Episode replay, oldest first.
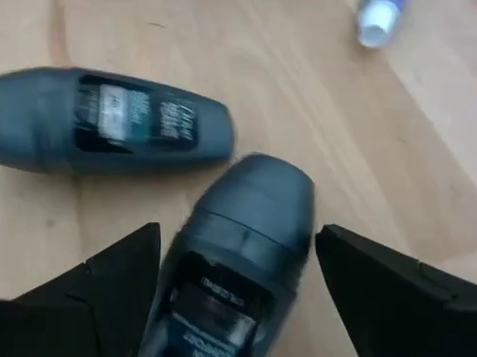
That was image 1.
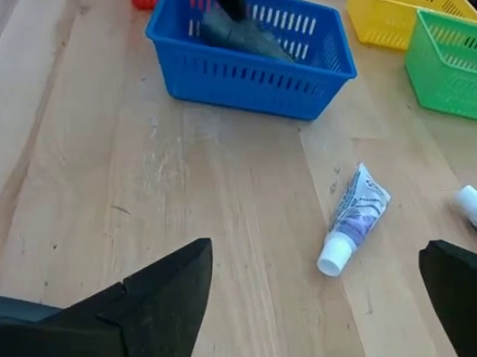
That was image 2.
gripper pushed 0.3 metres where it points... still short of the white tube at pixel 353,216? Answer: Nope.
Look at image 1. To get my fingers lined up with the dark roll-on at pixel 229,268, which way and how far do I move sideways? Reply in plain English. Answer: It comes to 0.004 metres left.
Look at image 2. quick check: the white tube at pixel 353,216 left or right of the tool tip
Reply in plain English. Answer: right
